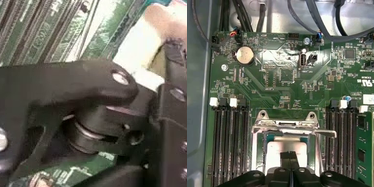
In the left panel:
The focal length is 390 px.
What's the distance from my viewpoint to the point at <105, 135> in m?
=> 0.111 m
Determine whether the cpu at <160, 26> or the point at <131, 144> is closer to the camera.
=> The point at <131, 144>
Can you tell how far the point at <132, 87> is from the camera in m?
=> 0.112 m
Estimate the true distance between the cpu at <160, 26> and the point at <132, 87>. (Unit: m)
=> 0.048 m
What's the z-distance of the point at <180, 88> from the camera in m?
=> 0.130 m
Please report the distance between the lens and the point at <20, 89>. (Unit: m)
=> 0.089 m
